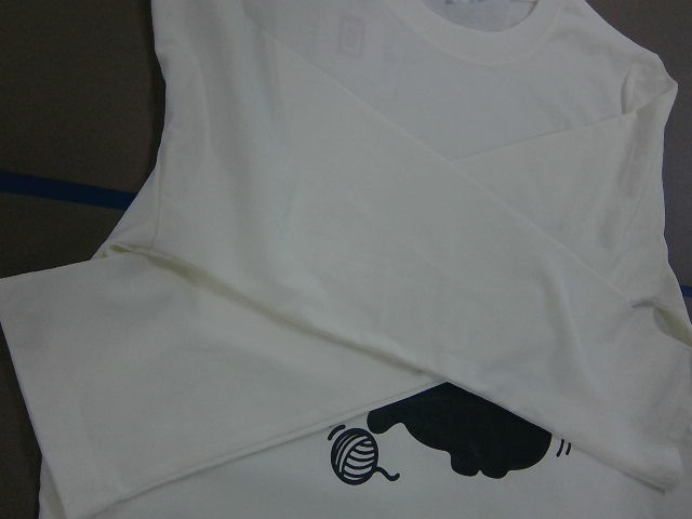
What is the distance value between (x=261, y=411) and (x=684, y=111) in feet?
1.589

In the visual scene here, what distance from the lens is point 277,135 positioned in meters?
0.302

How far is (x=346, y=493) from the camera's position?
0.964 feet

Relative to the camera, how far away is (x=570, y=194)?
15.88 inches

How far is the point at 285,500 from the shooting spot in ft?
0.914

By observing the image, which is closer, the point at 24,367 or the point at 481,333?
the point at 24,367

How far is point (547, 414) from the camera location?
365 millimetres

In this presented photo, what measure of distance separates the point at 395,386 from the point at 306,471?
0.074m

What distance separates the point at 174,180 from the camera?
0.898 ft

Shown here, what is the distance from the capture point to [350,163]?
0.321 m

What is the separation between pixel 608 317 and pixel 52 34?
1.378 ft

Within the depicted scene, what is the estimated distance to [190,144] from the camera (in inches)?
11.01

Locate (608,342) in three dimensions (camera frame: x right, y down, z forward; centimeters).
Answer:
(20.6, 6.3, 39.6)

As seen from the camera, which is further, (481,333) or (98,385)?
(481,333)

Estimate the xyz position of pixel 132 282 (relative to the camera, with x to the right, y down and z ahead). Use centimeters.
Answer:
(-10.9, 1.0, 25.7)

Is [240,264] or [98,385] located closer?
[98,385]

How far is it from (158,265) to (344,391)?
129mm

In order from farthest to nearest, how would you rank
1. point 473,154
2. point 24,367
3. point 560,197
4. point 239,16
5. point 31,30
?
1. point 560,197
2. point 473,154
3. point 239,16
4. point 31,30
5. point 24,367

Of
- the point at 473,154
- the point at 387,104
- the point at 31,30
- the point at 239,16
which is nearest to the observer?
the point at 31,30

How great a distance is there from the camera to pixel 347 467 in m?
0.296

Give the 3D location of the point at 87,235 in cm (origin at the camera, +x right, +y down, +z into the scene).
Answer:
(-13.1, -1.4, 25.3)

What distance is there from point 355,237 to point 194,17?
6.24 inches

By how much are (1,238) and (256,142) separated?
13.9 cm
